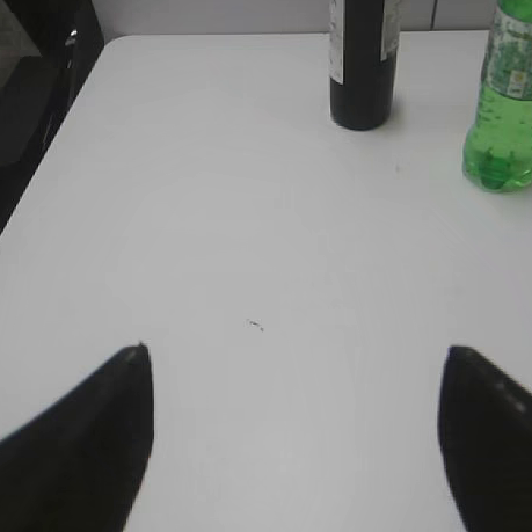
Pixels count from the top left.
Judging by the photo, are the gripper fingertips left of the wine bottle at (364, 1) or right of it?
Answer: left
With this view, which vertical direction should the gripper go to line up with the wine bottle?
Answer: up
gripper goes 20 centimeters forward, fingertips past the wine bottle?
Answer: no
